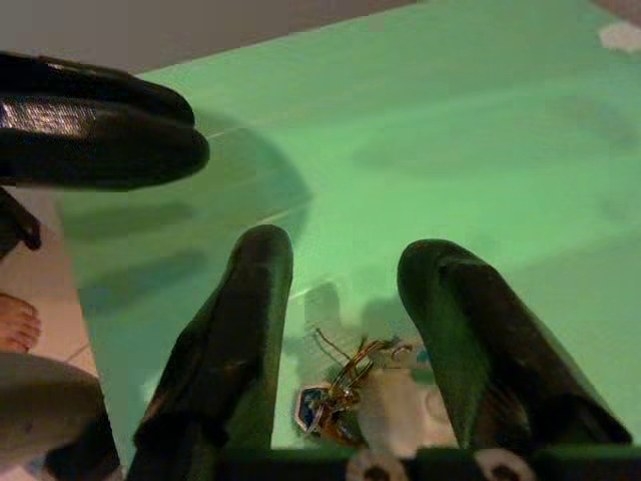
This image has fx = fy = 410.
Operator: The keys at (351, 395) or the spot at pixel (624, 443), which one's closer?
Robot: spot at pixel (624, 443)
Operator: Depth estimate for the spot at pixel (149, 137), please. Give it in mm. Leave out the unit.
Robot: 122
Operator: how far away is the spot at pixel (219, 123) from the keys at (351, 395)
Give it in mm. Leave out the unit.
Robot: 166
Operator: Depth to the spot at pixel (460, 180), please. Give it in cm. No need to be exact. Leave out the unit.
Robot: 22
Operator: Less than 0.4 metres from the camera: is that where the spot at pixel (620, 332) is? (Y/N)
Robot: Y
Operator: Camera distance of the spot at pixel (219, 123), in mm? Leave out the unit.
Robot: 238
